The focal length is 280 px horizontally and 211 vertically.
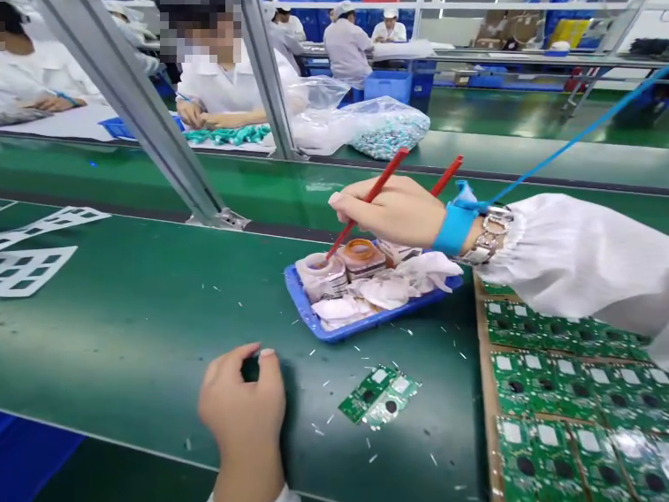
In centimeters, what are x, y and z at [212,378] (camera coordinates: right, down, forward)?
(-11.4, 16.0, 30.4)

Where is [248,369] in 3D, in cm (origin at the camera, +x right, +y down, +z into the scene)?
(-8.2, 15.3, 30.7)

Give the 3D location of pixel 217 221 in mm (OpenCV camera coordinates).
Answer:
(-213, -75, 541)

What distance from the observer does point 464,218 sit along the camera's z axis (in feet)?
0.612

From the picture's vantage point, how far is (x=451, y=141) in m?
2.649

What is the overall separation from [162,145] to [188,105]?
0.731 metres

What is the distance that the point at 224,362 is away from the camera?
0.312 m

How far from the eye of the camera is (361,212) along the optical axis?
0.673 ft

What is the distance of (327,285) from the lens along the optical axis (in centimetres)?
35.2

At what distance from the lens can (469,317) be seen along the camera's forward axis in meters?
0.377

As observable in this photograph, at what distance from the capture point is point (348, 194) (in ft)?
0.726

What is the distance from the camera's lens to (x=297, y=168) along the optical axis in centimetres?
77.0

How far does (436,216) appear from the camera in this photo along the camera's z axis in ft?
0.630

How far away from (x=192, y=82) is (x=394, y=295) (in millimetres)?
1316

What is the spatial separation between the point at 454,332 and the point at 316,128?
0.731 m

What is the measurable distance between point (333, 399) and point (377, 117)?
0.765 metres

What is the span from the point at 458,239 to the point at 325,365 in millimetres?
267
